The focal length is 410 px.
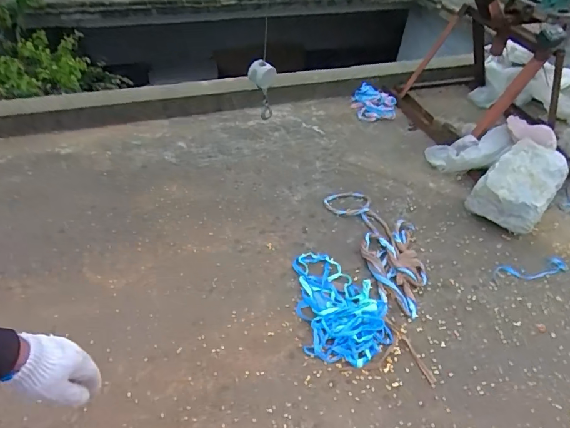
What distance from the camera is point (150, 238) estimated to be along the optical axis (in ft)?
6.01

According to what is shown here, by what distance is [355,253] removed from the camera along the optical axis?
5.938 feet

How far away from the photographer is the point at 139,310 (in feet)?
5.11

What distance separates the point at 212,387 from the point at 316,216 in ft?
3.06

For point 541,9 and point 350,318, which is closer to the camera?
point 350,318

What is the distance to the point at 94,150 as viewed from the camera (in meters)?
2.37

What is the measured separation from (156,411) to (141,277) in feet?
1.85

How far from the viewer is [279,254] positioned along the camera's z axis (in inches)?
69.82

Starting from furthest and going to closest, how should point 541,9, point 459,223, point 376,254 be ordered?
point 541,9 → point 459,223 → point 376,254

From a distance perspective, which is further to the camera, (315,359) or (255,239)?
(255,239)

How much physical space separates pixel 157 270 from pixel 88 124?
4.441ft

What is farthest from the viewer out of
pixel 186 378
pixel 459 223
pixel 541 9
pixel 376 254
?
pixel 541 9

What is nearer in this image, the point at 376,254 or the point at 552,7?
the point at 376,254

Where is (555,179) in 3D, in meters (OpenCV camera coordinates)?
(1.301, -0.167, 1.976)

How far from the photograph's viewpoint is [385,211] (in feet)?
6.72

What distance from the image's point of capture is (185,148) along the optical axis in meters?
2.42

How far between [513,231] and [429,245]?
0.41m

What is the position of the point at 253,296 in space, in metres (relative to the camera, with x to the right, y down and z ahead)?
(-0.123, 0.322, 1.600)

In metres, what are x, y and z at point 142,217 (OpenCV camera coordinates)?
(-0.665, 0.016, 1.926)

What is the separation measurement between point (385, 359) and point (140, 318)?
903 millimetres

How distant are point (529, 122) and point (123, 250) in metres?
2.37

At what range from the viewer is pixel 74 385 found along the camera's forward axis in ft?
1.83

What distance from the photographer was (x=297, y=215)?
78.50 inches
